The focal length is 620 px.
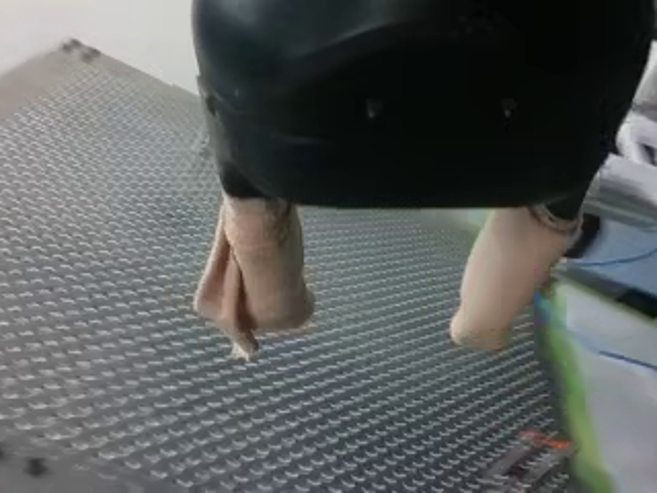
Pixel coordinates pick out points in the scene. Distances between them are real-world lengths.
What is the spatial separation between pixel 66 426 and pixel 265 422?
16.3cm

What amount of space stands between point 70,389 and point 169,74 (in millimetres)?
650

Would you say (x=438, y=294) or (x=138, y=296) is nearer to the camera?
(x=138, y=296)

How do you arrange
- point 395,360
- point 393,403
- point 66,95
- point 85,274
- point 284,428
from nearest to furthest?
point 284,428 < point 85,274 < point 393,403 < point 395,360 < point 66,95

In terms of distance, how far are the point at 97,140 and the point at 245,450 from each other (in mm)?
447

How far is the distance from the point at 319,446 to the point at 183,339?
158mm

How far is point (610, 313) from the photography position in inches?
41.44

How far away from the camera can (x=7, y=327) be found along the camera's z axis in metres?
0.502

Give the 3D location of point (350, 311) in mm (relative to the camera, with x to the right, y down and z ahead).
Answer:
(25, 76, 724)

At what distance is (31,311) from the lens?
0.525 meters

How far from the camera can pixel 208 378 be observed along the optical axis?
1.817 feet

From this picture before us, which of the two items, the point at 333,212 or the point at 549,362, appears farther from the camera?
the point at 333,212

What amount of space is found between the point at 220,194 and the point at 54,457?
0.426 m

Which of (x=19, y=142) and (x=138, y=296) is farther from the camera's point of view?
(x=19, y=142)

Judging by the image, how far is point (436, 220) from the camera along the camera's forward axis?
1029mm

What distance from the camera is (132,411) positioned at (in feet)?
1.603

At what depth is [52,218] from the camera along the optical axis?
62.6 cm

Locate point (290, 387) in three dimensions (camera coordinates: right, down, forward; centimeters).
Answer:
(-3.6, 13.3, 58.9)

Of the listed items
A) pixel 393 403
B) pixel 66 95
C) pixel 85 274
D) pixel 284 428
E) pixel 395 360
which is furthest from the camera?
pixel 66 95

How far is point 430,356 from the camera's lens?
72.2 centimetres

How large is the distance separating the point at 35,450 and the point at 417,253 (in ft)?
1.947

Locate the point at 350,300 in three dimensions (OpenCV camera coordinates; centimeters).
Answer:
(2.6, 6.5, 73.9)

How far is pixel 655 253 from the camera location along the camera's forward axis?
48.17 inches
